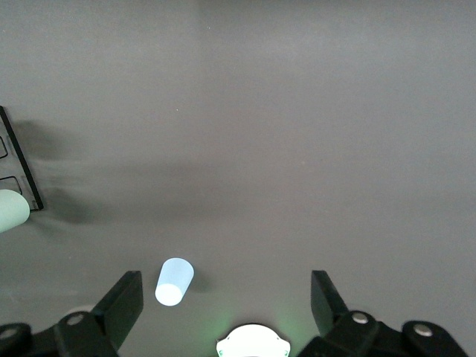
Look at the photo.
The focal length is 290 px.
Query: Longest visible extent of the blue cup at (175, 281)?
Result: 10.5 cm.
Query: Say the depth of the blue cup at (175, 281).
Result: 60.8 cm.
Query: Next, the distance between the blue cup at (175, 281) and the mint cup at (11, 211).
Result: 33.3 cm.
